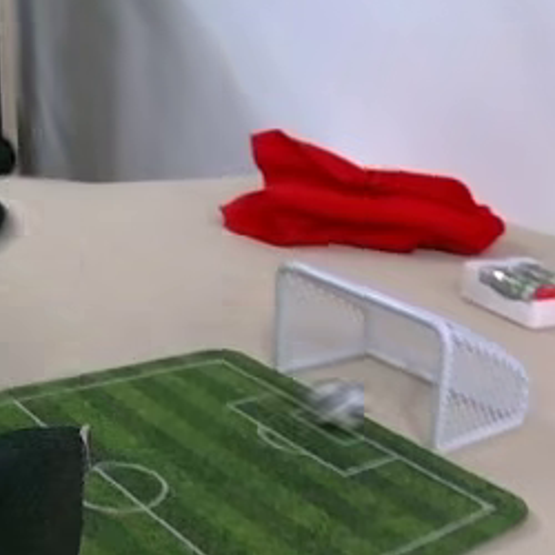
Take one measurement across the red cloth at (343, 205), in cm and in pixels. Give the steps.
True size ≈ 18.8 cm
Edge pixels: (266, 184), (486, 245)
Apparent size = √((486 - 266)² + (245 - 184)²) = 228 px
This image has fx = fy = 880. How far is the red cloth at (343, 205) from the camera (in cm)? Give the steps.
Distance = focal length × true size / apparent size = 880 × 18.8 / 228 = 72.6 cm
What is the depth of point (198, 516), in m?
0.295
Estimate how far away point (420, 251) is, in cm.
71.9
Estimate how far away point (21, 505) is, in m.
0.081
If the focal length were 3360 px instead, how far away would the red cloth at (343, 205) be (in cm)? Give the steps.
Distance = focal length × true size / apparent size = 3360 × 18.8 / 228 = 277.1 cm
